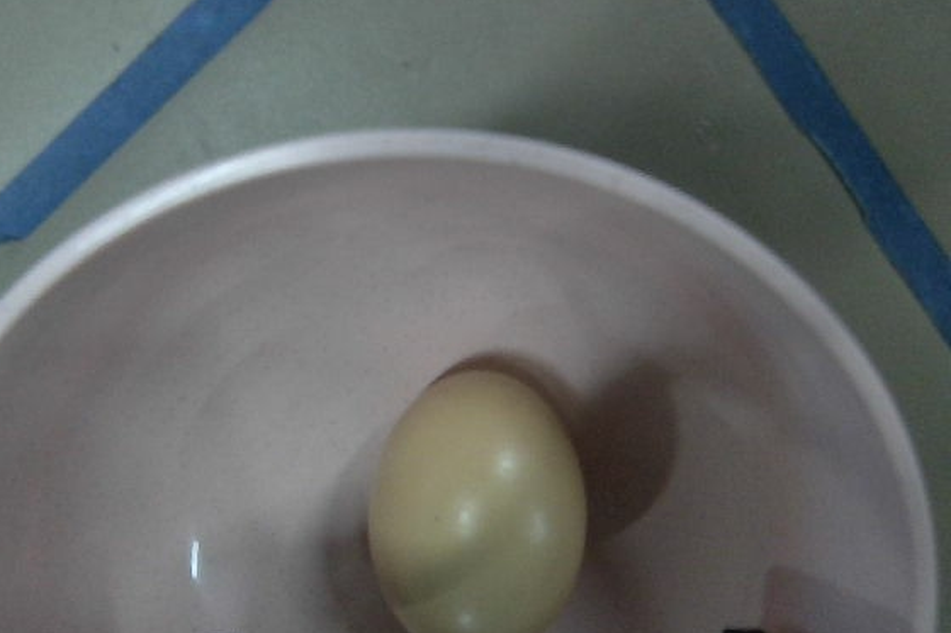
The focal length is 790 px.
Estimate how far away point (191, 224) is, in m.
0.10
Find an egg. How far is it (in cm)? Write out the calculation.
Position in the image: (478, 504)
Opposite edges: (369, 515), (585, 515)
Size in pixels = 585 - 369 = 216 px
Physical size ≈ 4.2 cm
Distance from the camera = focal length · physical size / size in pixels = 790 · 4.2 / 216 = 15.4 cm
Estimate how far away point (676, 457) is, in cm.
15.2
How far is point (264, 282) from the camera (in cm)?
14.2
